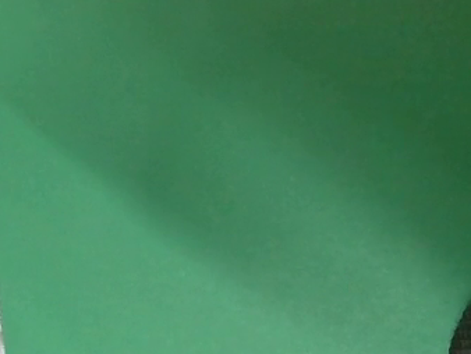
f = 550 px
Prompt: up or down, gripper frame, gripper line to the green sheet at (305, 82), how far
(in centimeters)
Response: 3.8 cm up.

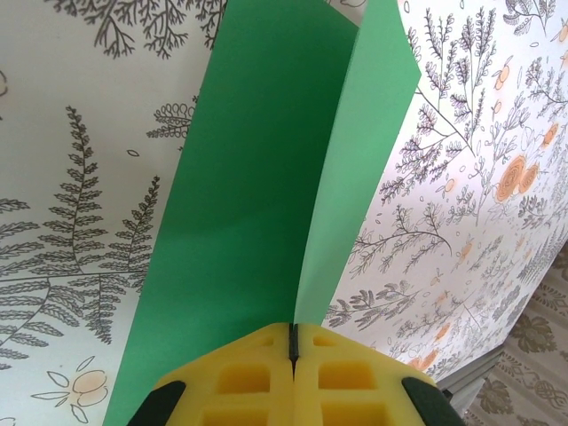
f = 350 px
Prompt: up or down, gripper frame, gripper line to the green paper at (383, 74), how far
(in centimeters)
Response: 6.2 cm up.

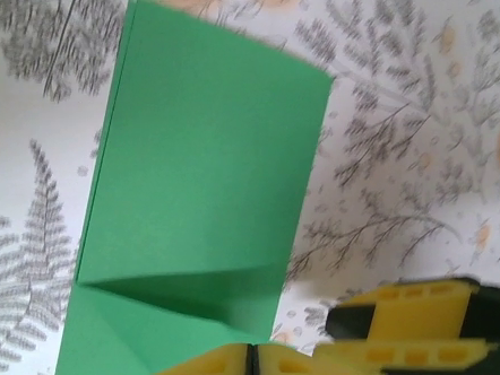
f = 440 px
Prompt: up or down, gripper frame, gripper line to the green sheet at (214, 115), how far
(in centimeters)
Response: 2.6 cm up.

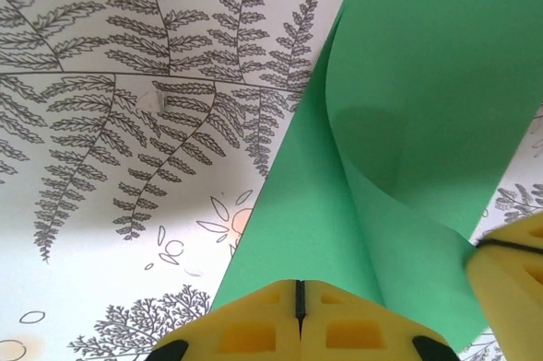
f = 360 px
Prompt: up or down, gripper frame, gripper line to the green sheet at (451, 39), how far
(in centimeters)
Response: 5.8 cm up.

